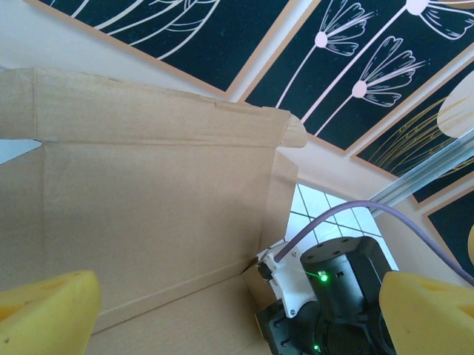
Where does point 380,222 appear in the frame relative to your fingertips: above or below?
Point 380,222 appears above the fingertips in the frame.
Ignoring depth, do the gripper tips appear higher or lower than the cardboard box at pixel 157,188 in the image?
The gripper tips are lower in the image.
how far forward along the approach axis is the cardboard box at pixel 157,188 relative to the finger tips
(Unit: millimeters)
About 178 millimeters.
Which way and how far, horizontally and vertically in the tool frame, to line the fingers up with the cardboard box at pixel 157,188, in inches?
Move the gripper 3.0 inches to the left and 2.4 inches down.
